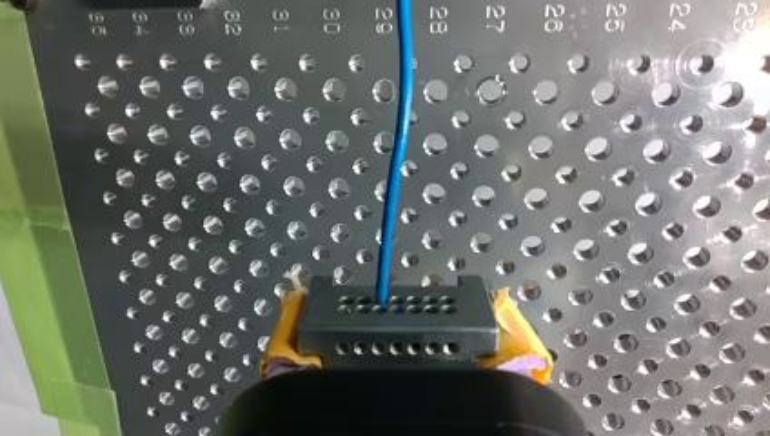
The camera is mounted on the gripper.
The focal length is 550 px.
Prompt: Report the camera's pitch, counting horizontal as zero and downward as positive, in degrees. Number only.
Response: 67

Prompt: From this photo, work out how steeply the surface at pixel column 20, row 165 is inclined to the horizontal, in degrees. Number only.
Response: 0

